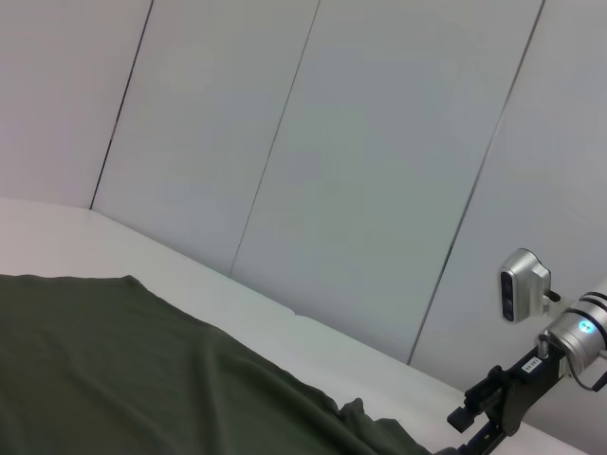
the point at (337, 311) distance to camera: 99.2 cm
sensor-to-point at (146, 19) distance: 117.4 cm
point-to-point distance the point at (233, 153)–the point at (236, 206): 10.1 cm
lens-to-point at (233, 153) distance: 109.4 cm
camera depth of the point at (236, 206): 109.0 cm
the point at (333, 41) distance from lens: 101.3 cm
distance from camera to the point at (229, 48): 110.2 cm
